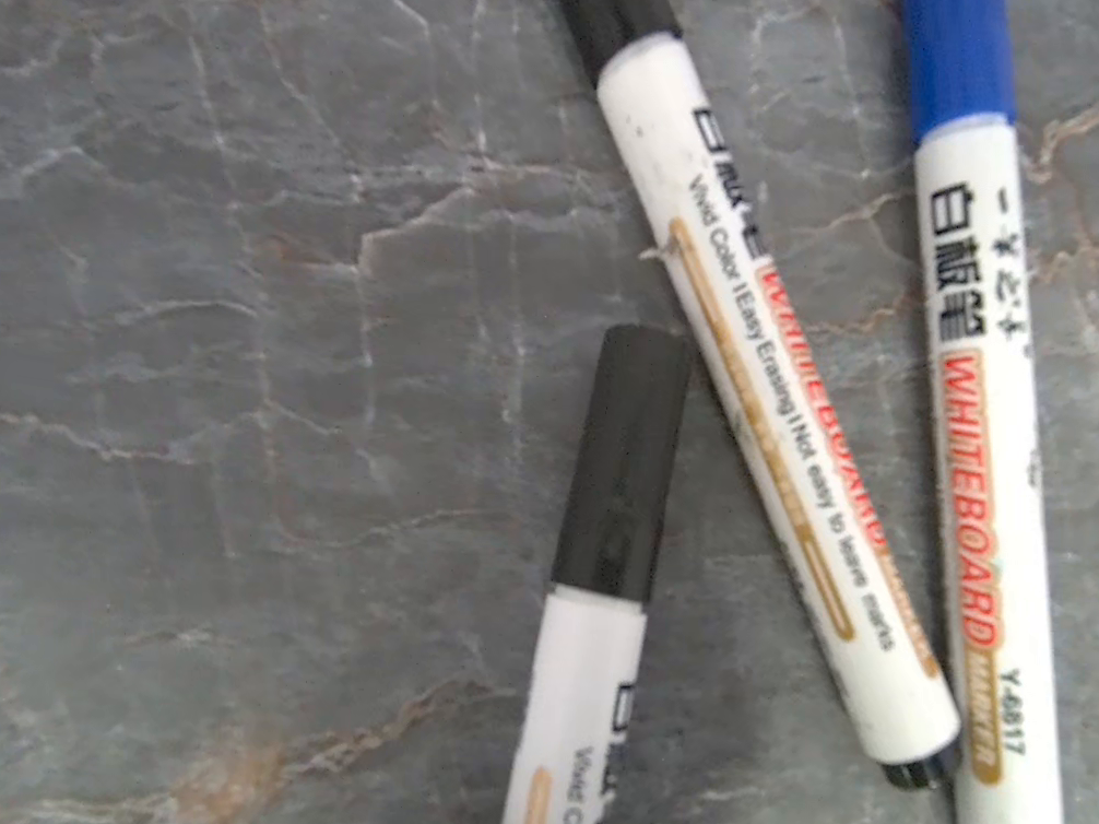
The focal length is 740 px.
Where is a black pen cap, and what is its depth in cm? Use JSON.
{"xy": [646, 361], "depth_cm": 10.1}
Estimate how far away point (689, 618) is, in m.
0.11
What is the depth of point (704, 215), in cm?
9.9
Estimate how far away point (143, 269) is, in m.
0.10
